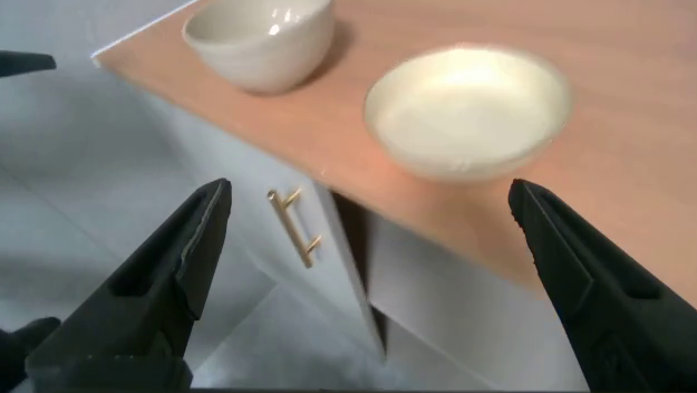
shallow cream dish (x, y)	(468, 109)
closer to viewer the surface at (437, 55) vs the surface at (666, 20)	The surface at (437, 55)
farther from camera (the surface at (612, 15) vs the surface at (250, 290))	The surface at (250, 290)
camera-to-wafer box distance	Not in frame
